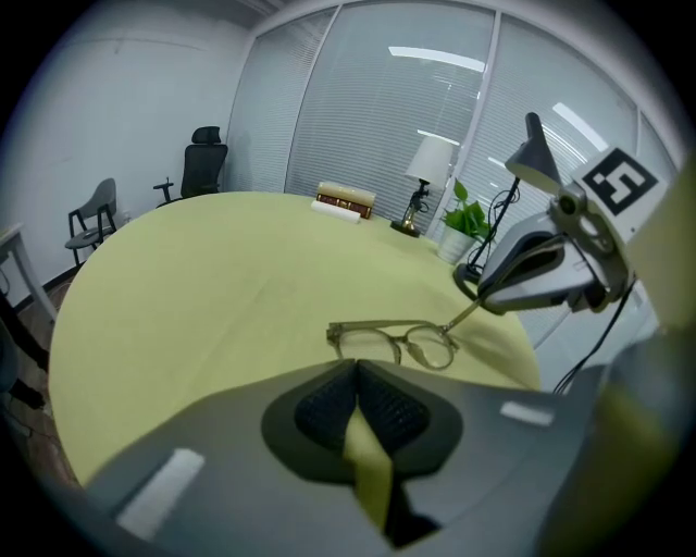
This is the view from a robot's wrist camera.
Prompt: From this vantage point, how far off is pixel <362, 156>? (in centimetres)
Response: ~81.8 centimetres

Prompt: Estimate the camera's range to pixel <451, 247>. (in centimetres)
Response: ~43.0 centimetres

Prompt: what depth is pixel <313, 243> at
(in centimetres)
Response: ~30.2 centimetres

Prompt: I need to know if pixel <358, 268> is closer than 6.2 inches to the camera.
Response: no

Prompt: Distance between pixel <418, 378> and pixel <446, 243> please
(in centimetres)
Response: ~47.0 centimetres

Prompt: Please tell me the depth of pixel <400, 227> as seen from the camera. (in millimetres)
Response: ~609 millimetres

